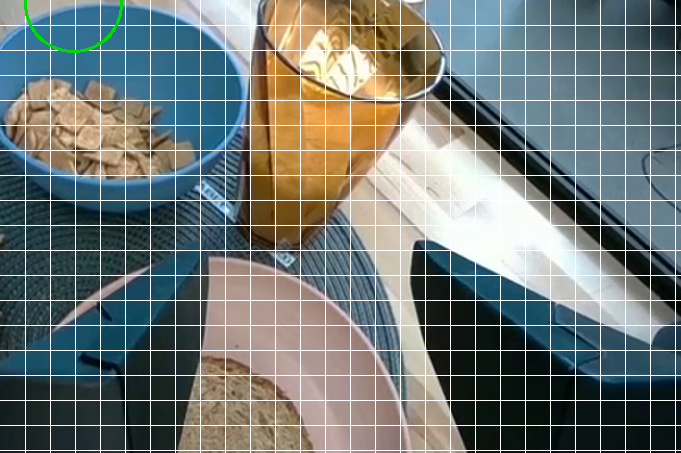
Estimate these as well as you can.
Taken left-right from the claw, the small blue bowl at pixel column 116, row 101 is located 128 mm left.
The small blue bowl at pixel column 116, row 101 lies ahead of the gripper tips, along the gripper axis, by 269 mm.
